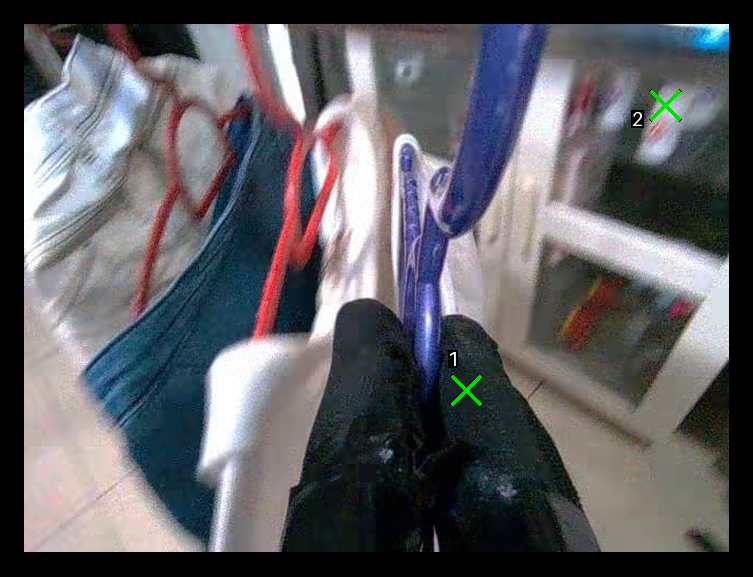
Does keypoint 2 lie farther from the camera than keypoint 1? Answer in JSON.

{"answer": true}

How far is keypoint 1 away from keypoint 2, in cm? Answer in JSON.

{"answer_cm": 71.6}

